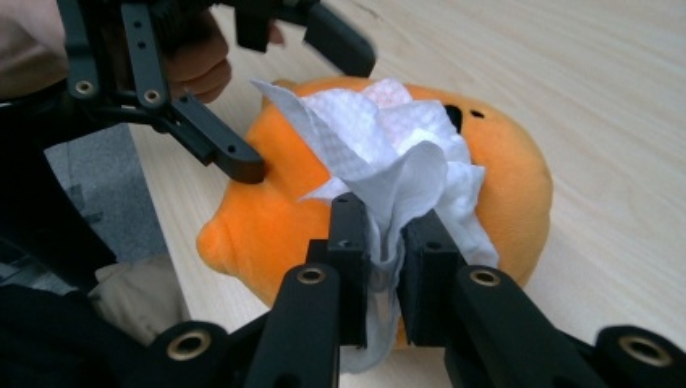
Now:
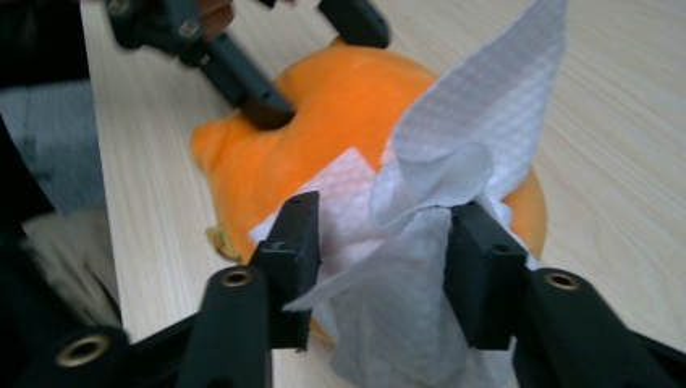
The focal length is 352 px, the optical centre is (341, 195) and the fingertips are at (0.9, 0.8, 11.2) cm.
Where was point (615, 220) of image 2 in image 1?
[649, 182]
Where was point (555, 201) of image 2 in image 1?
[583, 172]
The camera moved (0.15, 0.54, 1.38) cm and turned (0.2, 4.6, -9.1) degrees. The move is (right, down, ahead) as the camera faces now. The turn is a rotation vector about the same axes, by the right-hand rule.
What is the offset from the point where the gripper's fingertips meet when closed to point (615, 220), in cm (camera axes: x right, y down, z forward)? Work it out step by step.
Match in image 1: (649, 182)
Lens distortion: small, but the point shifts too little to triangulate reliably
Estimated depth ≈ 20.1 cm
Right of the camera ≈ 15.8 cm
Down from the camera ≈ 1.5 cm
From the fingertips = (right, down, depth) - fingertips = (15.8, 1.5, 20.1) - (0.9, 0.8, 11.2) = (14.9, 0.7, 8.9) cm
Between the fingers? no
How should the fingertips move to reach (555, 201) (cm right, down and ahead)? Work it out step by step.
Match in image 1: (583, 172)
Lens distortion: small
With the camera's turn undone = (583, 172) rotated by (-0.2, -4.6, 9.1) degrees = (544, 209)
Parallax in x = 544 - 555 = -11 px
Pixels from centre = 544 - 341 = 203 px
Depth = (focal length * move right - pixels from centre * move ahead) / parallax = (352 * 0.15 - 203 * 1.38) / (-11) = (52.8 - 280.14) / (-11) = -227.34 / (-11) = 20.7 cm
Right of the camera = (x - centre x) * depth / focal length = (555 - 341) * 20.7 / 352 = 12.6 cm
Down from the camera = (y - centre y) * depth / focal length = (201 - 195) * 20.7 / 352 = 0.4 cm
From the fingertips = (right, down, depth) - fingertips = (12.6, 0.4, 20.7) - (0.9, 0.8, 11.2) = (11.7, -0.4, 9.5) cm
Between the fingers? no
